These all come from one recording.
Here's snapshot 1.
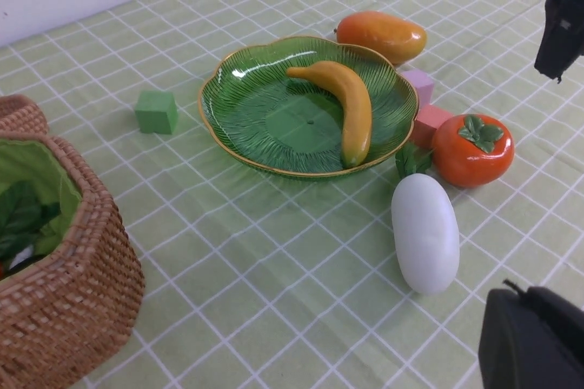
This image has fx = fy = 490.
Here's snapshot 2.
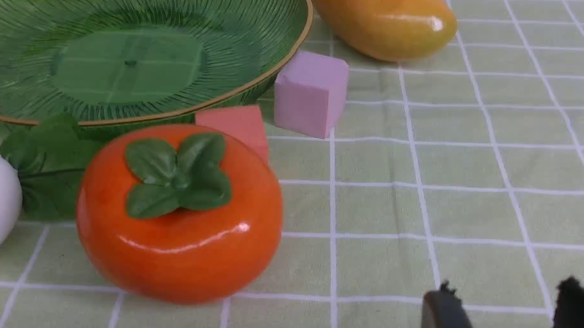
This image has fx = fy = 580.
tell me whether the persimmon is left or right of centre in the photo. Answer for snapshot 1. right
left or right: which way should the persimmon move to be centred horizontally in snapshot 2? right
